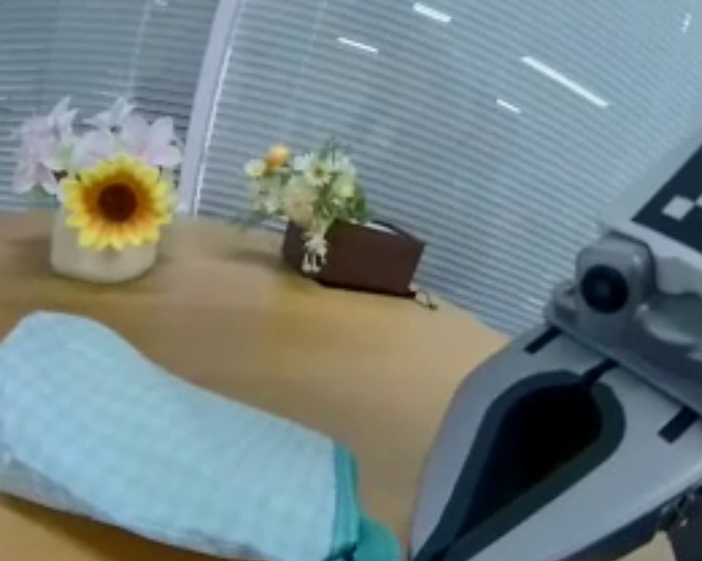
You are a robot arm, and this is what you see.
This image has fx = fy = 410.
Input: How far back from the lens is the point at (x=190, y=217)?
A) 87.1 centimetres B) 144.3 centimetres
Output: A
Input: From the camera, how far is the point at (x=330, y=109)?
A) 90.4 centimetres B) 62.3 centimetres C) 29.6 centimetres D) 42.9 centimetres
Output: A
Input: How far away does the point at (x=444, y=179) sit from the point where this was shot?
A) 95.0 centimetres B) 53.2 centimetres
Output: A
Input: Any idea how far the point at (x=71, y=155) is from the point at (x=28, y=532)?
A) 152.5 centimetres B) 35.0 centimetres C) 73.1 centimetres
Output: B
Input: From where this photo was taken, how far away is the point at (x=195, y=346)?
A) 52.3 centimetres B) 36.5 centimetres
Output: B
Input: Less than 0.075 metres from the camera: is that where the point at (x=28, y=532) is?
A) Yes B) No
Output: B
